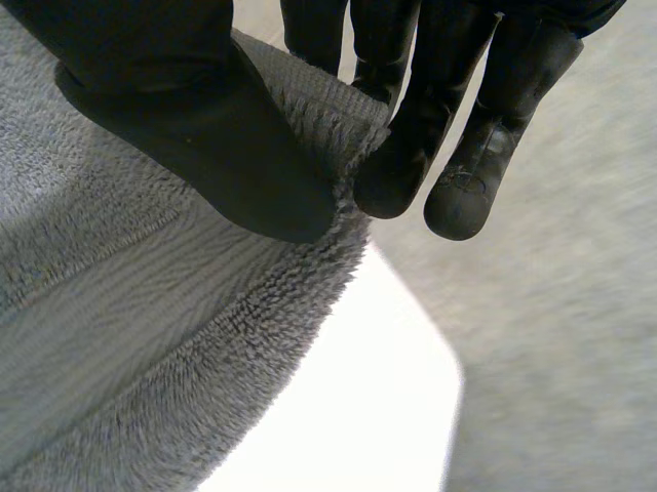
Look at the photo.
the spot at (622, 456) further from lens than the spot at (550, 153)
yes
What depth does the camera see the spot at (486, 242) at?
~62.6cm
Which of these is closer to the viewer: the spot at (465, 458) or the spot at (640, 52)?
the spot at (640, 52)
